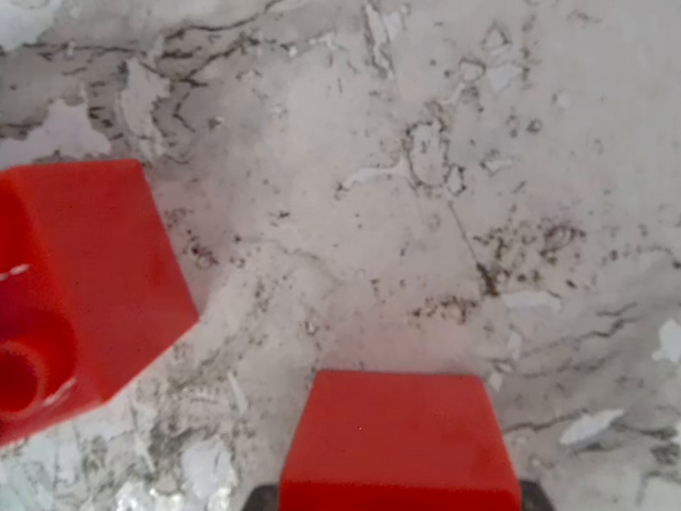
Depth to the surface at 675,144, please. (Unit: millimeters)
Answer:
110 mm
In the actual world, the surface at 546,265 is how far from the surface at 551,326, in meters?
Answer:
0.011 m
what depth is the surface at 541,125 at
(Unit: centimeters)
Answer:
11.1 cm
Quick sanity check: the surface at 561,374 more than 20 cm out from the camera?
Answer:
No
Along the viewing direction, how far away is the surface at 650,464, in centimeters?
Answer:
12.0 cm
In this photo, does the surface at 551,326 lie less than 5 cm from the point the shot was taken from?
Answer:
No
